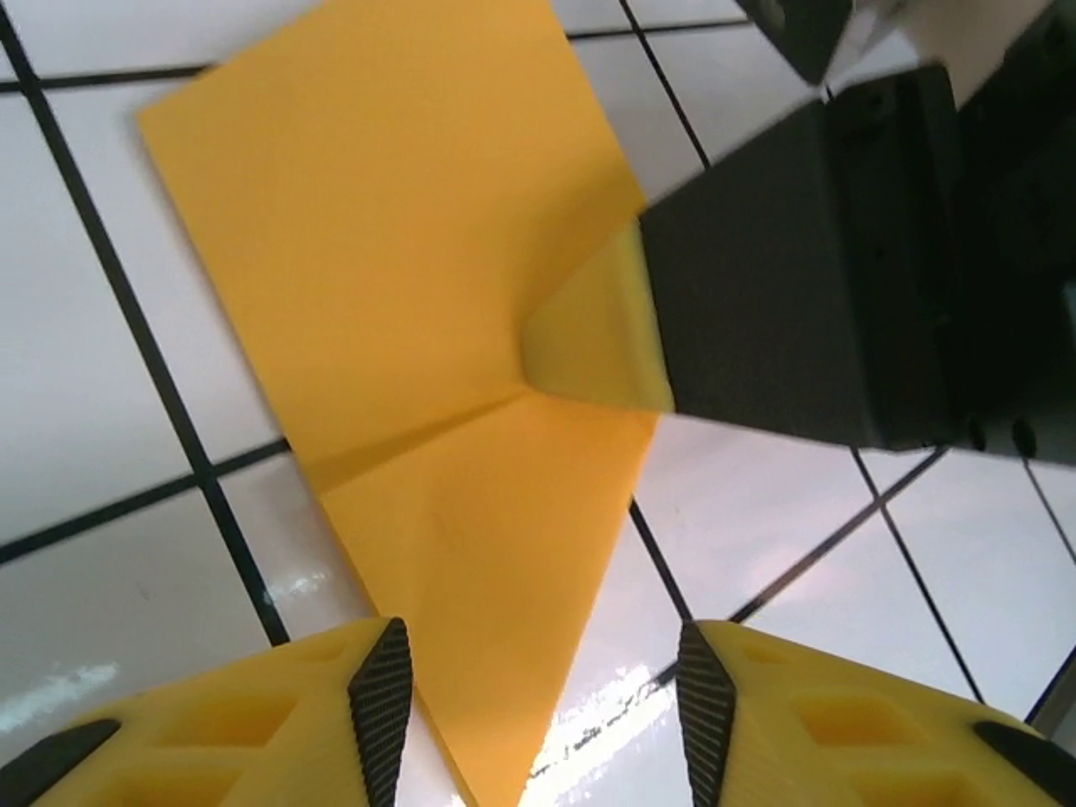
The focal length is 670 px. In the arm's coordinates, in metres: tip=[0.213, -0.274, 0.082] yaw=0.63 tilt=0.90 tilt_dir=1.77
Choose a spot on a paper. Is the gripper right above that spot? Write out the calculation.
Paper: pixel (404, 269)
Going straight down, the gripper lands at: (397, 642)
Error right in the image ≈ -0.005 m
Error up in the image ≈ 0.098 m
Image right, in the arm's axes = (cos(yaw), sin(yaw)) = (cos(0.63), sin(0.63)) = (0.808, 0.589)
Image up, in the arm's axes = (-sin(yaw), cos(yaw)) = (-0.589, 0.808)
Move = error right * image right + error up * image up = -0.005 * (0.808, 0.589) + 0.098 * (-0.589, 0.808) = (-0.062, 0.076) m
Target = tip + move = (0.213, -0.274) + (-0.062, 0.076) = (0.151, -0.198) m
Distance to move = sqrt((-0.062)^2 + 0.076^2) = 0.098 m
Lined up (within 0.02 m)? 0.098 >= 0.02, so no
